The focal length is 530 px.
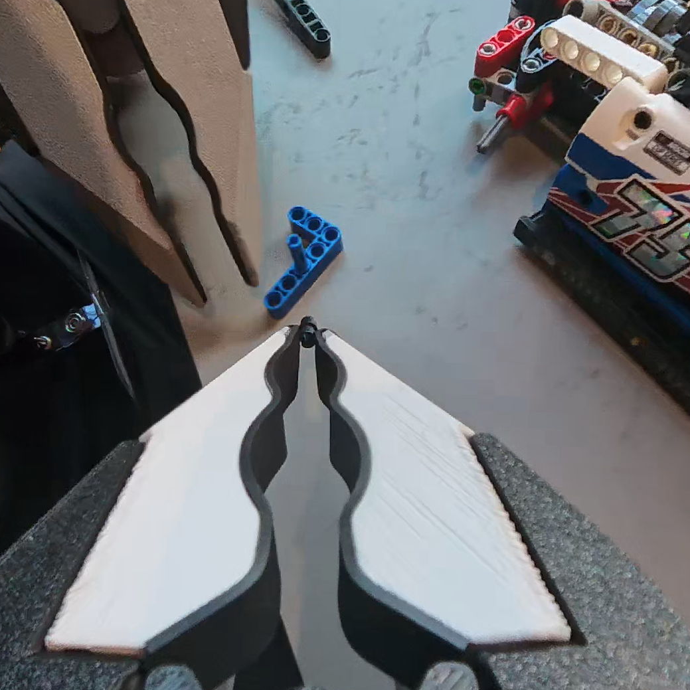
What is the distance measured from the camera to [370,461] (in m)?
0.09

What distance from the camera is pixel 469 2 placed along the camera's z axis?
245 millimetres

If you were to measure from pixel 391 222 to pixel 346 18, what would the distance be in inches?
4.30

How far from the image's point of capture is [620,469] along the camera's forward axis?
162 mm

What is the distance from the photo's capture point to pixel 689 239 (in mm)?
152

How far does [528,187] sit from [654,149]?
56 millimetres

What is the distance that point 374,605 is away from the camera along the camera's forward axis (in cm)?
6.8

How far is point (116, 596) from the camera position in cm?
6.4

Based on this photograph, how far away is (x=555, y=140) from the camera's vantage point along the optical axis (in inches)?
8.35

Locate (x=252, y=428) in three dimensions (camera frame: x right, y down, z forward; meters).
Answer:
(-0.017, 0.016, 0.096)

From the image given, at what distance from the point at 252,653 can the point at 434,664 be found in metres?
0.03

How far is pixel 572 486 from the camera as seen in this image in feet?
0.53

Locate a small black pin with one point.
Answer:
[308,327]

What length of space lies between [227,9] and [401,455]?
0.14m

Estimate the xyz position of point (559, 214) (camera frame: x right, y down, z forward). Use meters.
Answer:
(0.071, -0.042, 0.188)
